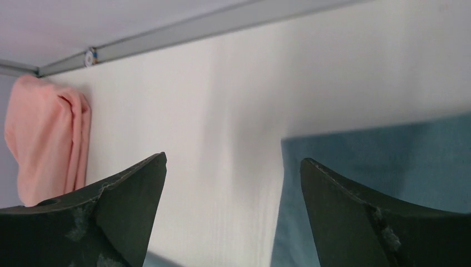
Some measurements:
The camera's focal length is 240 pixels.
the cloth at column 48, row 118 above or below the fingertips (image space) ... above
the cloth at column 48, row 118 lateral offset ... 0.291 m to the left
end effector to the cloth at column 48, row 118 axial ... 0.171 m
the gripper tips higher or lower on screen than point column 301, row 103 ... lower
